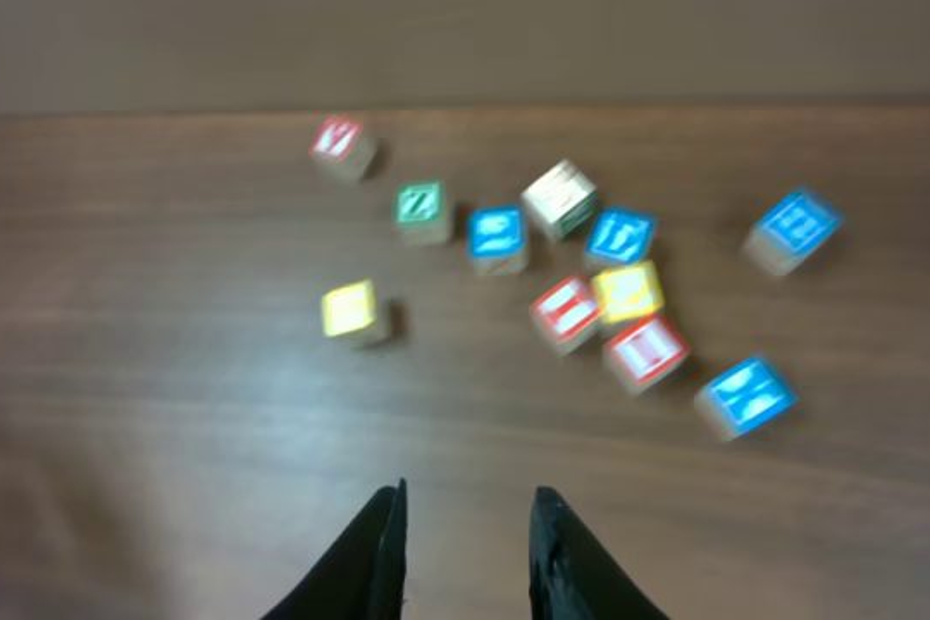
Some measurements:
Q: Rotate this picture by 180°. Which side is the blue-faced cube at [746, 396] on relative to the cream picture cube at [353, 312], left or right?
A: left
Q: Which way, right or left in the camera's view, would the airplane cube at [560, 197] move if kicked on the side turned toward the blue-faced cube at [746, 396]?
A: left
Q: If we keep only the pixel columns to the right of the blue-lettered cube at [498, 229]'s center, is the cream picture cube at [353, 312]'s center kept?
A: no
Q: Compared with the airplane cube at [560, 197], does the cream picture cube at [353, 312] have more room between it and the photo's bottom edge?
A: no
